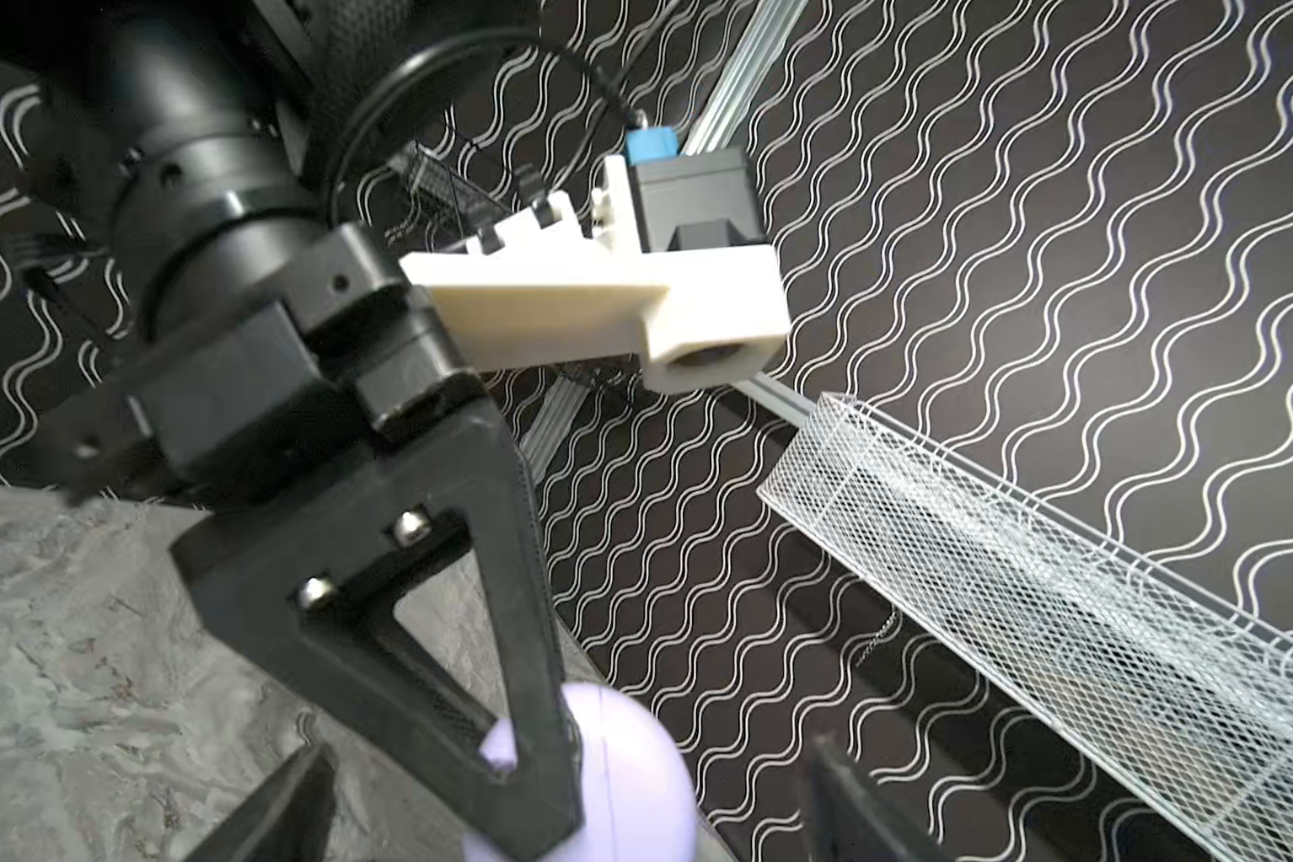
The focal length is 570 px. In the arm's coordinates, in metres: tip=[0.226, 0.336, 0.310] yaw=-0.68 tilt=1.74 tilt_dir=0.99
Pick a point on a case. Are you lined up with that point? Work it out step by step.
Case: at (600, 847)
Going straight down, the gripper lands: below the image
Gap right in the image ≈ 0.019 m
Gap up in the image ≈ 0.009 m
Image right, in the arm's axes = (cos(yaw), sin(yaw)) = (cos(-0.68), sin(-0.68)) = (0.778, -0.629)
Image up, in the arm's axes = (-sin(yaw), cos(yaw)) = (0.629, 0.778)
Move = gap right · image right + gap up · image up = 0.019 · (0.778, -0.629) + 0.009 · (0.629, 0.778) = (0.020, -0.005) m
Goal = tip + move = (0.226, 0.336) + (0.020, -0.005) = (0.246, 0.331) m
Distance to move = √(0.020² + (-0.005)²) = 0.021 m
Lined up (within 0.02 m)? 0.021 ≥ 0.02, so no
